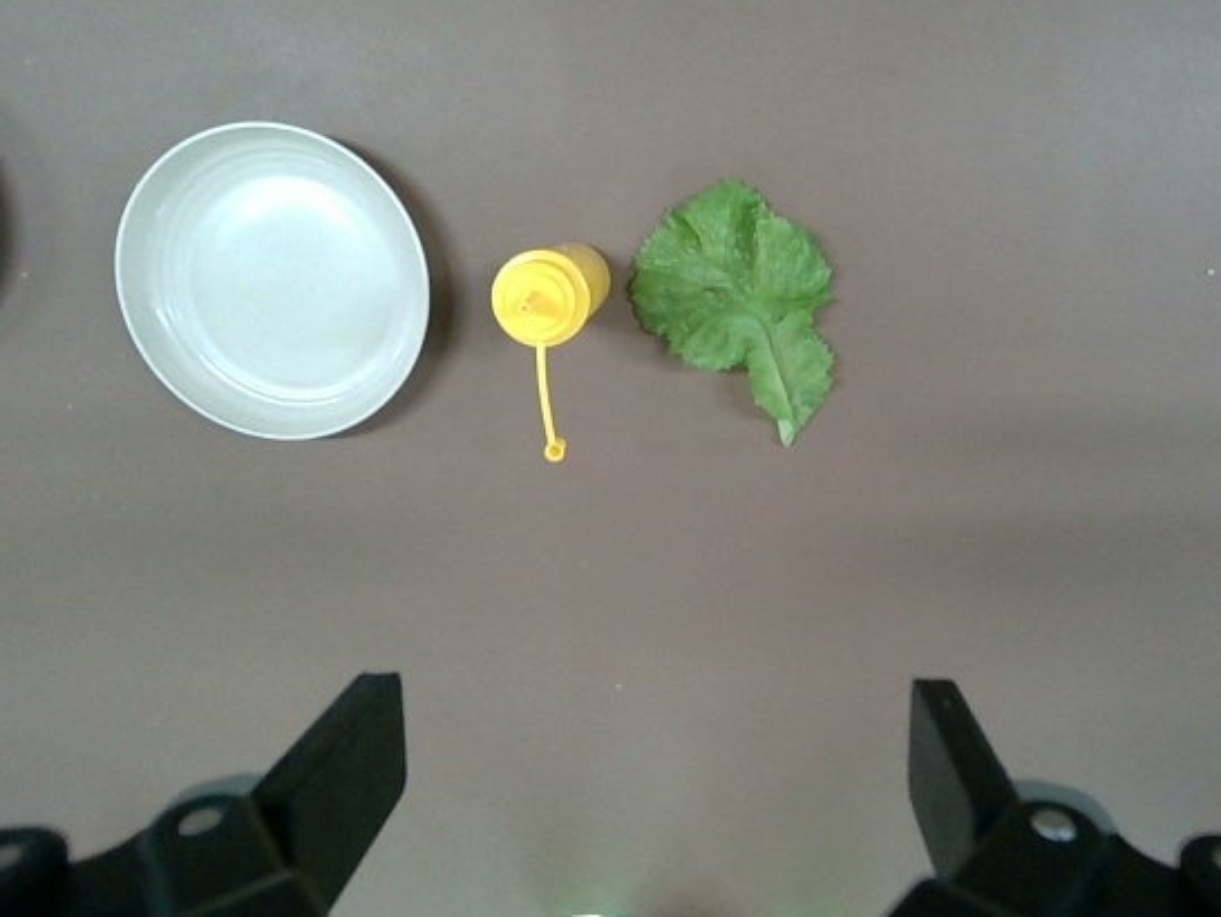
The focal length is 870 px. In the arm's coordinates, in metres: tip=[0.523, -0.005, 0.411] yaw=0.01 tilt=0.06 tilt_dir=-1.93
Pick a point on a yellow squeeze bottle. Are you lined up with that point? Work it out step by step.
Yellow squeeze bottle: pixel (549, 291)
Spot straight below the gripper: (710, 372)
Offset right in the image ≈ -0.072 m
Offset up in the image ≈ 0.061 m
Image right, in the arm's axes = (cos(yaw), sin(yaw)) = (cos(0.01), sin(0.01)) = (1.000, 0.010)
Image up, in the arm's axes = (-sin(yaw), cos(yaw)) = (-0.010, 1.000)
Move = offset right * image right + offset up * image up = -0.072 * (1.000, 0.010) + 0.061 * (-0.010, 1.000) = (-0.073, 0.060) m
New position = tip + move = (0.523, -0.005) + (-0.073, 0.060) = (0.450, 0.055) m
Length of the move = sqrt((-0.073)^2 + 0.060^2) = 0.094 m
Lined up (within 0.02 m)? 0.094 >= 0.02, so no
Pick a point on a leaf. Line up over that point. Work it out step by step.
Leaf: pixel (732, 278)
Spot straight below the gripper: (710, 372)
Offset right in the image ≈ 0.015 m
Offset up in the image ≈ 0.059 m
Image right, in the arm's axes = (cos(yaw), sin(yaw)) = (cos(0.01), sin(0.01)) = (1.000, 0.010)
Image up, in the arm's axes = (-sin(yaw), cos(yaw)) = (-0.010, 1.000)
Move = offset right * image right + offset up * image up = 0.015 * (1.000, 0.010) + 0.059 * (-0.010, 1.000) = (0.014, 0.059) m
New position = tip + move = (0.523, -0.005) + (0.014, 0.059) = (0.537, 0.054) m
Length of the move = sqrt(0.014^2 + 0.059^2) = 0.061 m
Lined up already (within 0.02 m)? 0.061 >= 0.02, so no
